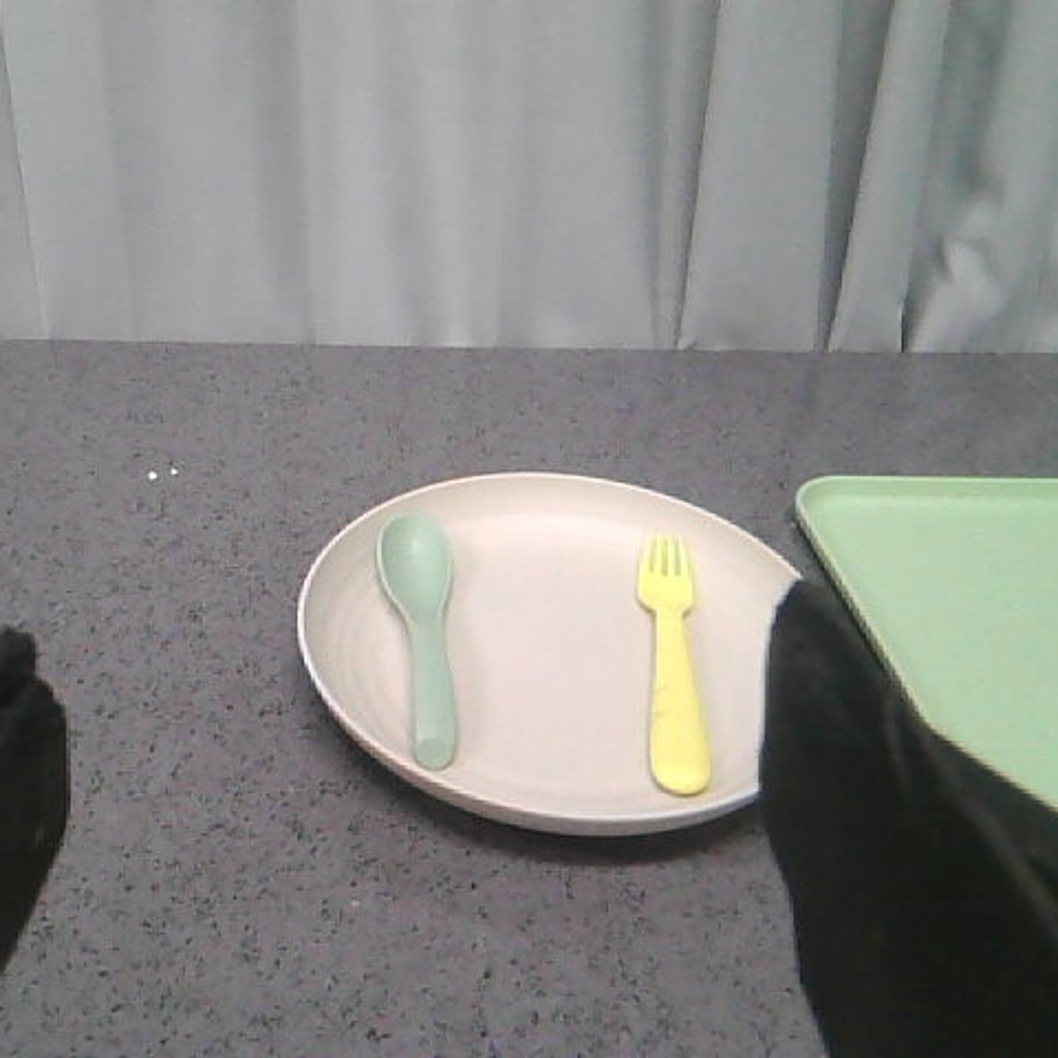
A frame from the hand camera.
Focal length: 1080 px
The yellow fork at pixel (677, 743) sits 41.3 cm from the camera.
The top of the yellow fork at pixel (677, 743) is 1.6 cm above the table.
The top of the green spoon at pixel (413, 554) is 2.5 cm above the table.
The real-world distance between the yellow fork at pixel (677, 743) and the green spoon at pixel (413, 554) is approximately 15.0 cm.
